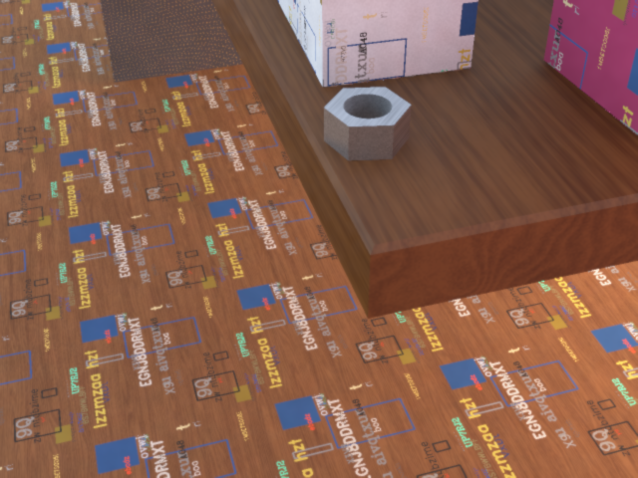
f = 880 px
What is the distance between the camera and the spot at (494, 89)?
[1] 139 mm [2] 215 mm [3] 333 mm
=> 3
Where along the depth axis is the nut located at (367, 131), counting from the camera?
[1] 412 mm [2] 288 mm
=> 2
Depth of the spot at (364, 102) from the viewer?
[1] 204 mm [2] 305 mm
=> 2
